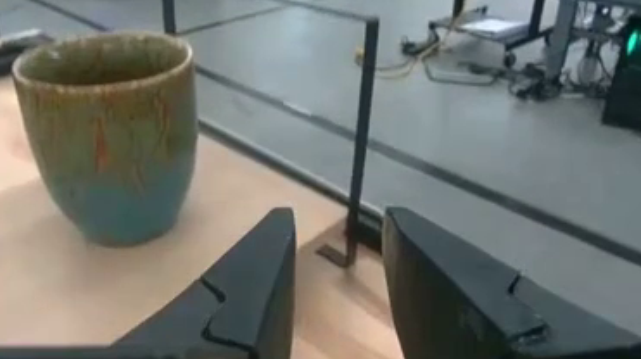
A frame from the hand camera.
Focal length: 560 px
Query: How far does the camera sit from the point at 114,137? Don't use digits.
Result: twelve inches
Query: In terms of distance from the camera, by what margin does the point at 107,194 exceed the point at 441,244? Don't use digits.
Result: nine inches
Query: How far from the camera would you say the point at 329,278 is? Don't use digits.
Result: sixteen inches
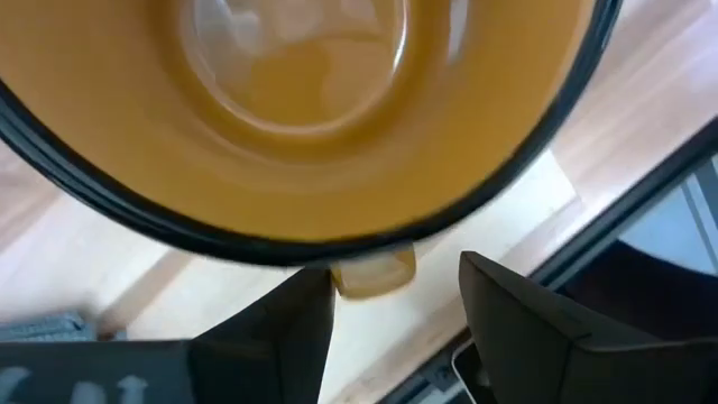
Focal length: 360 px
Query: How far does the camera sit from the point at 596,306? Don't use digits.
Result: nine inches
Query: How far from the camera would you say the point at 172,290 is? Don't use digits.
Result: six inches
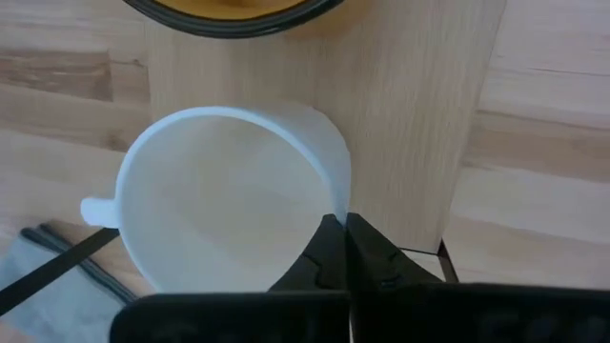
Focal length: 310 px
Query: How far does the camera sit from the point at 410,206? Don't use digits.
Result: eight inches
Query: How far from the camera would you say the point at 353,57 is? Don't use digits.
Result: seven inches
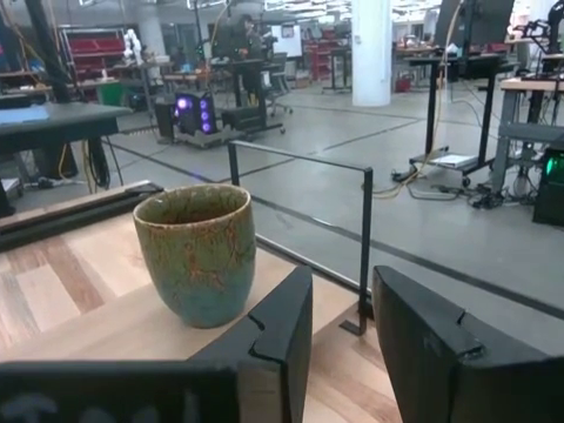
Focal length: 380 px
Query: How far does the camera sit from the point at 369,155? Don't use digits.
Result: one hundred fifty-one inches
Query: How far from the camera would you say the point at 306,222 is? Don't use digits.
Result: one hundred six inches
